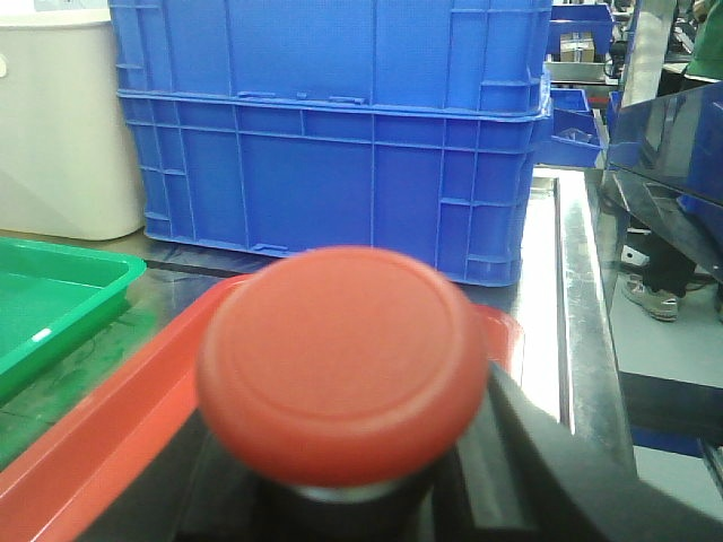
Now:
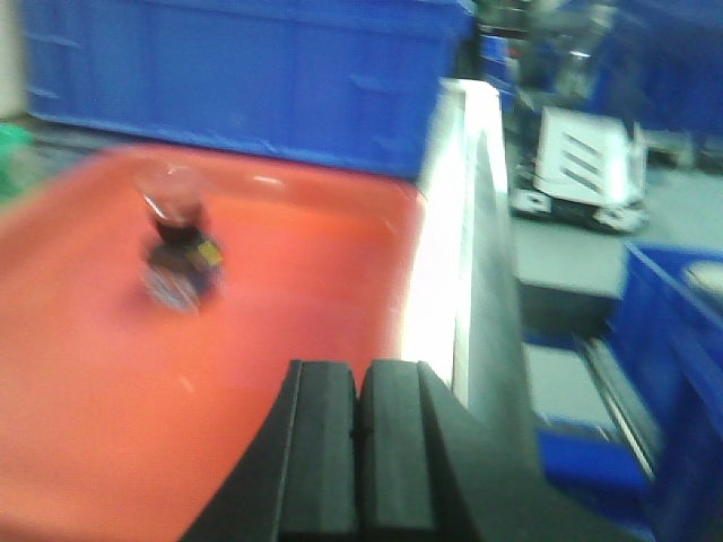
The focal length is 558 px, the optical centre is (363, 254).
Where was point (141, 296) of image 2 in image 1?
hidden
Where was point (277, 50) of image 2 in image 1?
[363, 172]
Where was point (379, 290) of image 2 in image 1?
hidden
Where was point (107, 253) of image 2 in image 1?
hidden
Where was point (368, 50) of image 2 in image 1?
[452, 169]
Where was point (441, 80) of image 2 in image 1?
[526, 192]
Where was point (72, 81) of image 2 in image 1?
[179, 205]
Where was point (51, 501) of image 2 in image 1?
out of view
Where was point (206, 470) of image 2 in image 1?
out of view
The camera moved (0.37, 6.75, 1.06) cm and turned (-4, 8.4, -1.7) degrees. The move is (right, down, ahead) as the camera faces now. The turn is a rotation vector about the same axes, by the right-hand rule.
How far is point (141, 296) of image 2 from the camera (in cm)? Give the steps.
Match in image 1: hidden, so can't triangulate
Depth ≈ 32.5 cm
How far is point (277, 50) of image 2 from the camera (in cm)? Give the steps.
Match in image 1: (363, 172)
Lens distortion: small
With the camera's turn undone = (363, 172) rotated by (4, -8.4, 1.7) degrees = (283, 129)
Disparity in y = 129 - 50 = 79 px
Pixels from centre = 129 - 254 = -125 px
Depth = (focal length × move down - pixels from centre × move ahead) / disparity = (558 × 6.75 - (-125) × 1.06) / 79 = (3766.5 - (-132.5)) / 79 = 3899 / 79 = 49.4 cm
